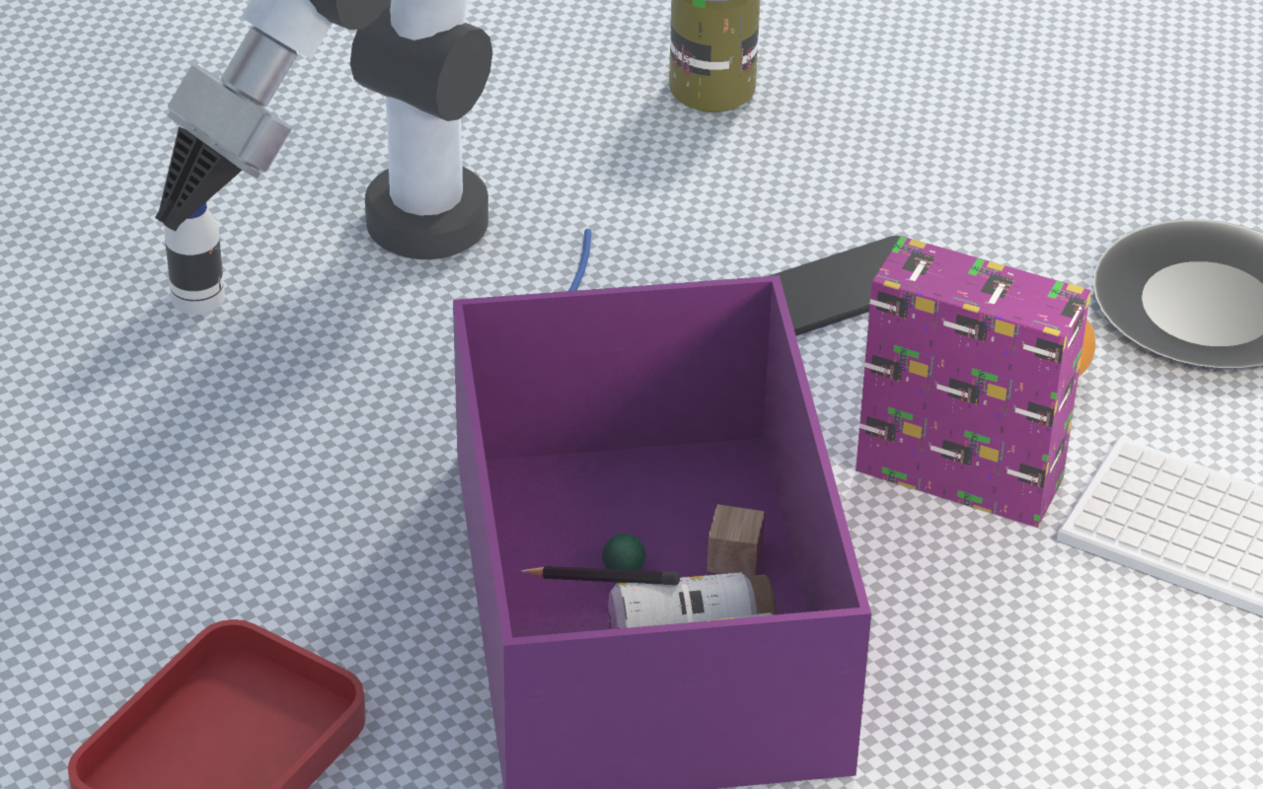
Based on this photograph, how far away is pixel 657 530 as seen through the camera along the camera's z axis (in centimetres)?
248.3

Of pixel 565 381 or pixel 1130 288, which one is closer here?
pixel 565 381

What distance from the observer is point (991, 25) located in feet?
9.95

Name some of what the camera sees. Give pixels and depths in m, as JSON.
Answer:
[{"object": "bottle", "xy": [195, 263], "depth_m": 2.644}, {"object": "pencil", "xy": [606, 575], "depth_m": 2.342}]

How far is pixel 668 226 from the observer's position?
2.78 metres

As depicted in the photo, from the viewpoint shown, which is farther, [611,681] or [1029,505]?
[1029,505]

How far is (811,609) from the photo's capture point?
2393mm

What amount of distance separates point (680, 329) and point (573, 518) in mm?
174

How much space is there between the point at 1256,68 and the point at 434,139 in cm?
83.3

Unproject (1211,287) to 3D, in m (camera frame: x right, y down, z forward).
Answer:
(0.509, -0.094, 2.724)

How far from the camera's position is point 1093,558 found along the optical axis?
97.26 inches

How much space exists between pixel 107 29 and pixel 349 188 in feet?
1.16

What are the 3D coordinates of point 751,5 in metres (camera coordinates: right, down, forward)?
(0.110, -0.357, 2.847)

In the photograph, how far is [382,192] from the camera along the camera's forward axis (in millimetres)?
2757

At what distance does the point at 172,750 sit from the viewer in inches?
90.46

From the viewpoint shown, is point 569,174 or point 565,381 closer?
point 565,381

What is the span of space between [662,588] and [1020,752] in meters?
0.29

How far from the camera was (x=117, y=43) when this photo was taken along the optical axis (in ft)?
9.79
